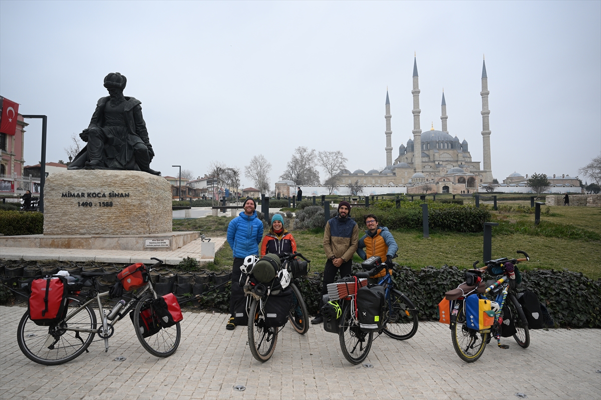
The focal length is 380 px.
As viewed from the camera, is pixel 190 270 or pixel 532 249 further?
pixel 532 249

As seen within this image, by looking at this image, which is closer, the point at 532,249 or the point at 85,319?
the point at 85,319

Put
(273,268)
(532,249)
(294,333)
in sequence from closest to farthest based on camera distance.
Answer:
(273,268)
(294,333)
(532,249)

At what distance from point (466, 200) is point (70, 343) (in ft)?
116

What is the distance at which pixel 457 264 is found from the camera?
7766 millimetres

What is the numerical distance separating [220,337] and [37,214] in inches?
331

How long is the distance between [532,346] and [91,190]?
26.1 ft

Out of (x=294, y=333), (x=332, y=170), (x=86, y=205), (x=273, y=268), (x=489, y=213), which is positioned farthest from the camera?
(x=332, y=170)

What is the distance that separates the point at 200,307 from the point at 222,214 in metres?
17.1

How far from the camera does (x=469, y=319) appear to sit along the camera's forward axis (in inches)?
147

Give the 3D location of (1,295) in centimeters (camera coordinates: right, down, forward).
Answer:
(-432, 138, 550)

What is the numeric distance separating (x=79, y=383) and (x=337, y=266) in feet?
9.17

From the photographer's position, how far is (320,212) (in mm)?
14445

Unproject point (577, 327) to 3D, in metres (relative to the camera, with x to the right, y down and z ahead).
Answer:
(3.78, 1.74, 5.20)

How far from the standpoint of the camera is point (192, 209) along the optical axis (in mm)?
27359

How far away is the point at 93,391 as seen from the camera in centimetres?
302

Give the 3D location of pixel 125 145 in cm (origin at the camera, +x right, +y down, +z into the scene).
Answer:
(-396, -123, 862)

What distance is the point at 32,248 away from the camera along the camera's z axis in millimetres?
7551

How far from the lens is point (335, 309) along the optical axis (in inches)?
146

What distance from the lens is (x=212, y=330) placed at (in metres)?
4.59

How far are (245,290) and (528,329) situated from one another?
3166 millimetres

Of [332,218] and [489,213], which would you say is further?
[489,213]

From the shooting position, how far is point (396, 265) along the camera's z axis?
214 inches
